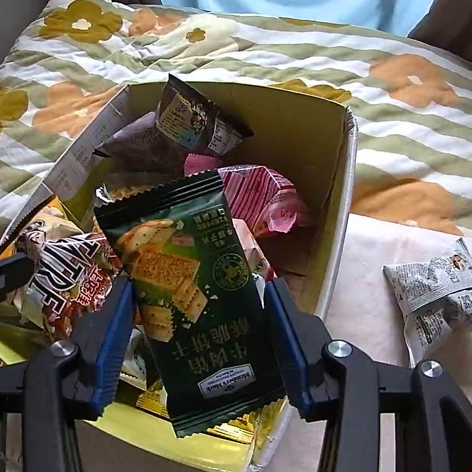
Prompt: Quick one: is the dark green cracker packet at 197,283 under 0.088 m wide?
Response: Yep

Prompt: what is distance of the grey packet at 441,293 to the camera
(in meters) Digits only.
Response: 0.237

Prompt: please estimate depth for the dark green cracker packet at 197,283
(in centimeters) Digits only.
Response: 12.2

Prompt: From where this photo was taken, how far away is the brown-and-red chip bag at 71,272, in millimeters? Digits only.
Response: 192

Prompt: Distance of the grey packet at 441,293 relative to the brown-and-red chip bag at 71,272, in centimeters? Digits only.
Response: 31.8

